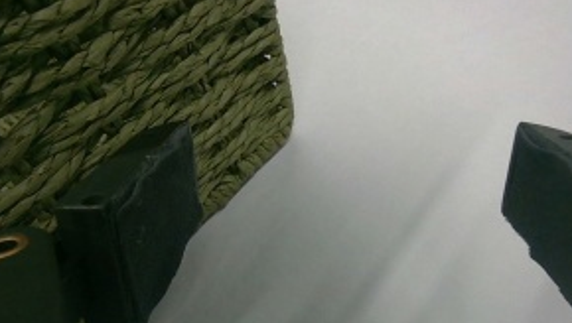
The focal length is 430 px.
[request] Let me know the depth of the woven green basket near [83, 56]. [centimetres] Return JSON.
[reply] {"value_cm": 10}
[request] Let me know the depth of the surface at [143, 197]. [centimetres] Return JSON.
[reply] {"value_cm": 8}
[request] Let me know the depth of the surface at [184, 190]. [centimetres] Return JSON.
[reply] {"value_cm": 10}
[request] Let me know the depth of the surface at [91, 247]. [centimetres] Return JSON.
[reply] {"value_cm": 7}
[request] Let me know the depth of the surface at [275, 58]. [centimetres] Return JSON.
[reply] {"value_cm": 14}
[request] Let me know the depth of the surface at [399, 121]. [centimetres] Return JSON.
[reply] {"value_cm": 17}
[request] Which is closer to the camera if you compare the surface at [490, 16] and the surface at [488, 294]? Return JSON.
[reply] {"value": "surface at [488, 294]"}
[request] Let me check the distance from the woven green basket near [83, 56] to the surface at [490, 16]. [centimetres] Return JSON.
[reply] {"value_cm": 19}
